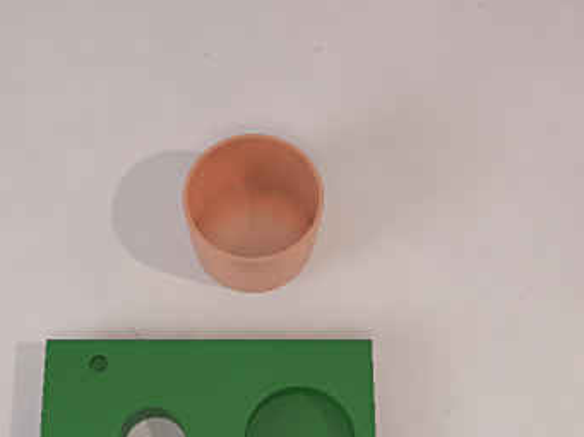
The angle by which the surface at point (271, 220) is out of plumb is 90 degrees.
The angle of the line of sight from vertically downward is 24 degrees.
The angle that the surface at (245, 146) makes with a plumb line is 2 degrees.
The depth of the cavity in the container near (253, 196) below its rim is 4.3 centimeters.
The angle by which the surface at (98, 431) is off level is 0 degrees.
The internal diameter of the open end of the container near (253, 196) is 6.2 centimeters.
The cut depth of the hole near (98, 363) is 0.5 centimeters.
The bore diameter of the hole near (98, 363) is 0.9 centimeters.
